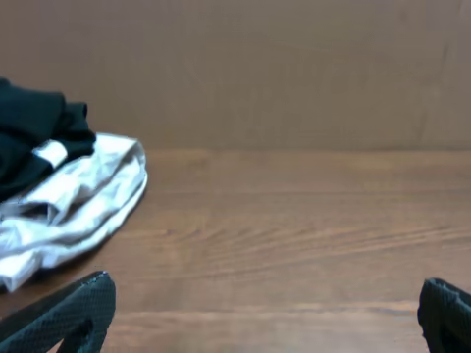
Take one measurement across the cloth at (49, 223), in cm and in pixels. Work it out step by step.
Physical size ≈ 7.5 cm
Opposite edges: (31, 191), (70, 258)
Size in the image = √((70 - 31)² + (258 - 191)²) = 78 px
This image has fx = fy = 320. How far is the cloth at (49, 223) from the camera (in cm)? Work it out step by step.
Depth = focal length × physical size / size in the image = 320 × 7.5 / 78 = 30.8 cm
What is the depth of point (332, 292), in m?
0.322
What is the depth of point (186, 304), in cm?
30.2
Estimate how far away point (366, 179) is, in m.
0.537
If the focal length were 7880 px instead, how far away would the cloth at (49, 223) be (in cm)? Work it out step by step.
Depth = focal length × physical size / size in the image = 7880 × 7.5 / 78 = 757.7 cm
